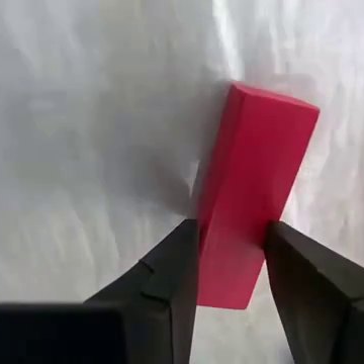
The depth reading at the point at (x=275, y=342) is fourteen centimetres.
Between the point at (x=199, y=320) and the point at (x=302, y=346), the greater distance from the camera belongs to the point at (x=199, y=320).
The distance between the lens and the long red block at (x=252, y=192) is nine centimetres.
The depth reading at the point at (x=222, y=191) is nine centimetres.
